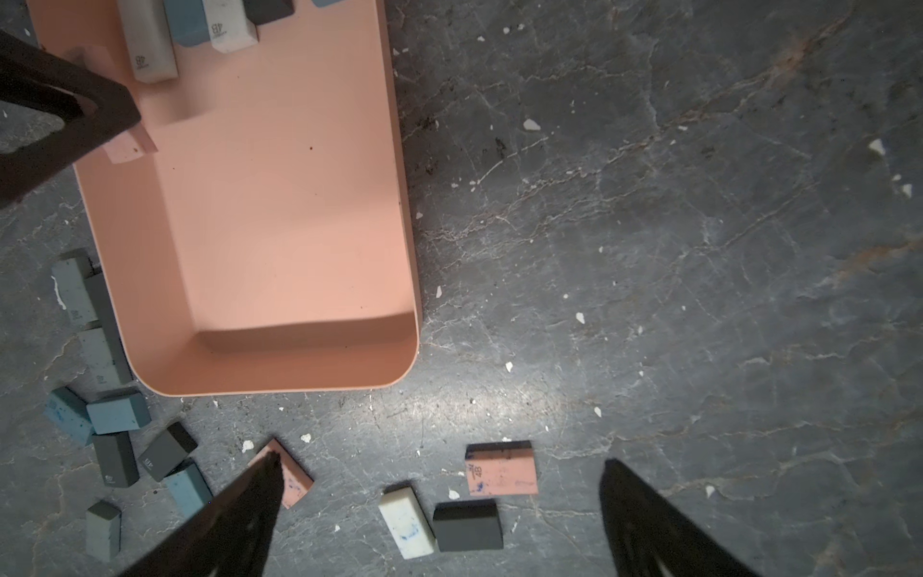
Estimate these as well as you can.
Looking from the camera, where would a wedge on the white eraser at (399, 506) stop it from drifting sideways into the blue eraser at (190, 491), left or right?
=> left
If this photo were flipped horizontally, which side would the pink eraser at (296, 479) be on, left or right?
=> right
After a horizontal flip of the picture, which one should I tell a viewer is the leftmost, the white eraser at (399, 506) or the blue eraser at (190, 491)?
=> the white eraser
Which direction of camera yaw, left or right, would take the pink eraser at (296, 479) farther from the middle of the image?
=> right
